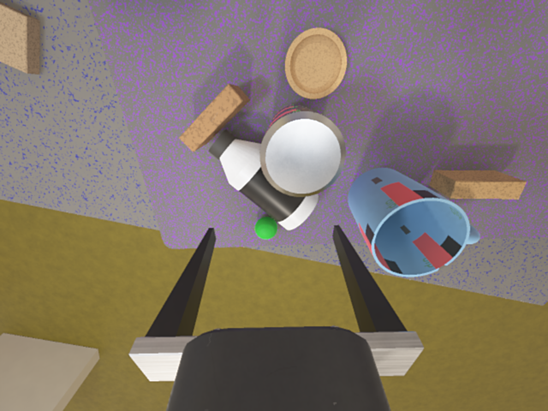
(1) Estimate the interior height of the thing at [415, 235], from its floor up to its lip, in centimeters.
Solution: approximately 9.7 cm
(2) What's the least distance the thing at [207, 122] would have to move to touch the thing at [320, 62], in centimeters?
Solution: approximately 4.3 cm
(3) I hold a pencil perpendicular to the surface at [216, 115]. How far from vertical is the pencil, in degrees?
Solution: approximately 0°
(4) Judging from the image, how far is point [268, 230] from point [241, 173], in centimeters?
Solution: approximately 8.8 cm
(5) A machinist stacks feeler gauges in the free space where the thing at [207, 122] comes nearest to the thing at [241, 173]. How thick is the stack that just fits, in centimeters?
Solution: approximately 0.5 cm
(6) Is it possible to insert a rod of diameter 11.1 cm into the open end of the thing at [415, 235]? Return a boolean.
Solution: false
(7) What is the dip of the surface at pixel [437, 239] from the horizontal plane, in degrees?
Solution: approximately 88°
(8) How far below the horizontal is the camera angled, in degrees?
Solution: approximately 65°
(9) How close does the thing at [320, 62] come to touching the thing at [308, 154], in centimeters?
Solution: approximately 0.8 cm
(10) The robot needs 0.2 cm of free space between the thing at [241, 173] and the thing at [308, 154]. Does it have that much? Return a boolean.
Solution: true
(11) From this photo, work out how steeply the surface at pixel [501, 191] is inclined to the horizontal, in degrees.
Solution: approximately 0°
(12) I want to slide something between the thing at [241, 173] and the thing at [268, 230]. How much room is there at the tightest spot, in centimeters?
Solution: approximately 1.1 cm
